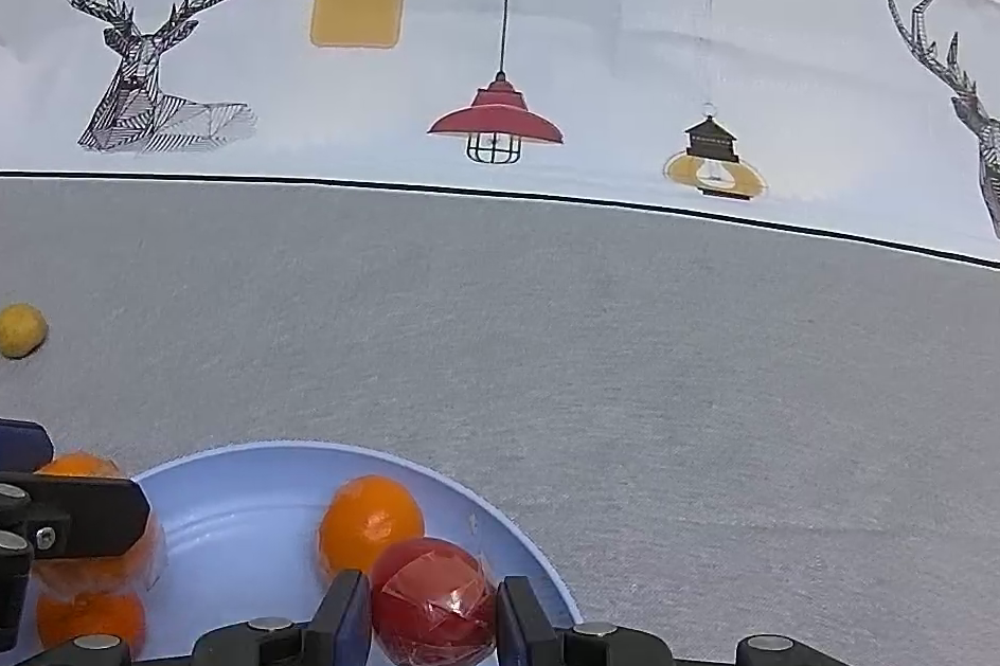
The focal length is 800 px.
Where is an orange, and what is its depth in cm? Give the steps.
Position in the image: (374, 511)
Endpoints: (317, 554), (409, 493)
Apparent size = sqrt((409 - 317)**2 + (554 - 493)**2) = 110 px
Actual size ~ 3.7 cm
Distance = focal length * actual size / apparent size = 800 * 3.7 / 110 = 26.9 cm
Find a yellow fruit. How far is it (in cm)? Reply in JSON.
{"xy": [20, 330], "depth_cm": 34.1}
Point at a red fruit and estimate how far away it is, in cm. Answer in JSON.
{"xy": [432, 597], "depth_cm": 14.0}
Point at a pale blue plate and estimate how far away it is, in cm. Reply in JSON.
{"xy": [238, 511], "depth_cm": 28.3}
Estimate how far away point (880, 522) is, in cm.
28.7
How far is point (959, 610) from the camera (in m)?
0.26
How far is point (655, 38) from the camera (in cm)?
46.5
